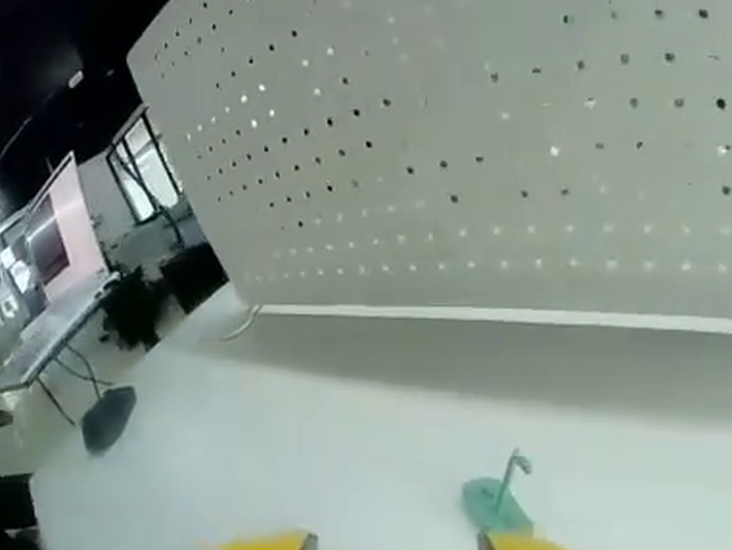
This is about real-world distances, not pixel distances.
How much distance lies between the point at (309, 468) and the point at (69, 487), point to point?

Around 31.8 centimetres.

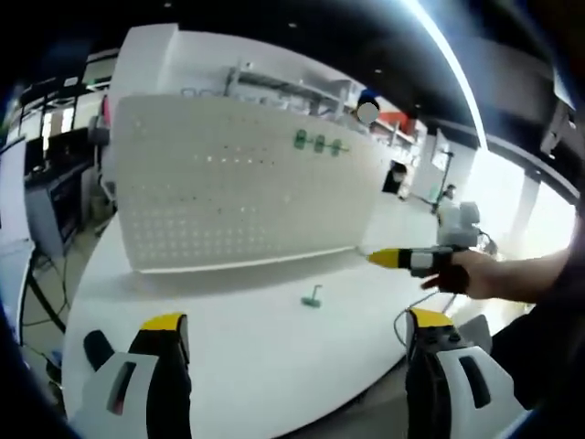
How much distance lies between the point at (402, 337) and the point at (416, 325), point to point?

Around 36.7 centimetres.

